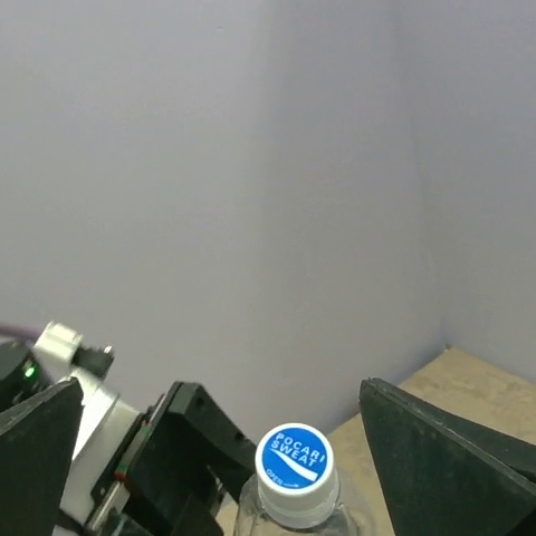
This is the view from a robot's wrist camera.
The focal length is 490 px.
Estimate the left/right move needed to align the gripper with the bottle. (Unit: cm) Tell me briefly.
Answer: 2.9 cm to the right.
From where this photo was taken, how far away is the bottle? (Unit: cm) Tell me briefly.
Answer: Maybe 17.9 cm.
